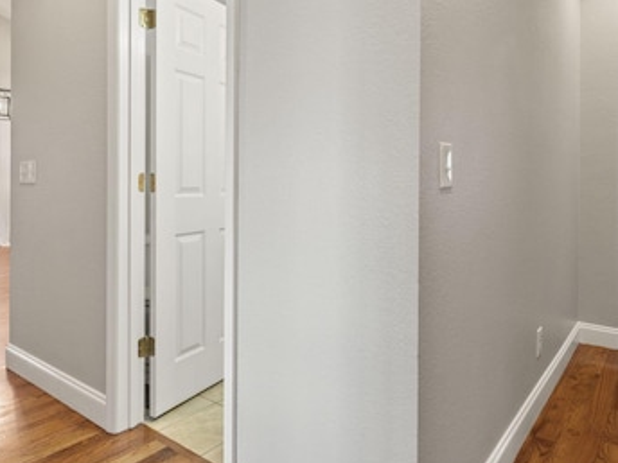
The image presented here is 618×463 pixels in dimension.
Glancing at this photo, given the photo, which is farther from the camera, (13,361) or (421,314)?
(13,361)

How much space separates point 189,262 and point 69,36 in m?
1.23

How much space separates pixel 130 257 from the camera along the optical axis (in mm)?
2183

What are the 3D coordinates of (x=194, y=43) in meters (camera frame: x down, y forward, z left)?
(-0.94, 2.37, 0.55)

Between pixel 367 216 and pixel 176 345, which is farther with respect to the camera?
pixel 176 345

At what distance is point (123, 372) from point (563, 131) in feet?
8.24

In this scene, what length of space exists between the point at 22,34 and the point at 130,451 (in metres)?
2.19

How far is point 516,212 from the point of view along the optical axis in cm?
183

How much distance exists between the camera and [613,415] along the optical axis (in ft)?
7.20

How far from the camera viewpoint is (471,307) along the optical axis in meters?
1.49

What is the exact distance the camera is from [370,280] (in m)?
1.27

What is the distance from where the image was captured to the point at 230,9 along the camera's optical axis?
155cm

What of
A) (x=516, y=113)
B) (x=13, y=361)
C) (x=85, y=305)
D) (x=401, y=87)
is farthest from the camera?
(x=13, y=361)

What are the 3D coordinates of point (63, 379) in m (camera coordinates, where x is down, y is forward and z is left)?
(0.69, 2.54, 1.15)

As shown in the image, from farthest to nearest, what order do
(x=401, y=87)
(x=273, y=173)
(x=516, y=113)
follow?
1. (x=516, y=113)
2. (x=273, y=173)
3. (x=401, y=87)

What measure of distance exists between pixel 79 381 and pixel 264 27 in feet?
6.14

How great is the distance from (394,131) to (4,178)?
857 cm

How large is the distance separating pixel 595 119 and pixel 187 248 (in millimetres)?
2628

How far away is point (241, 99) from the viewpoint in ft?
5.14

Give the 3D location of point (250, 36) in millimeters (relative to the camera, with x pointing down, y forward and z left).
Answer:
(-630, 1510, 181)

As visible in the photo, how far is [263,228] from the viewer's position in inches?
60.7

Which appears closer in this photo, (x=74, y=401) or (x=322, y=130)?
(x=322, y=130)

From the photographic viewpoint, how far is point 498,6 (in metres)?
1.57
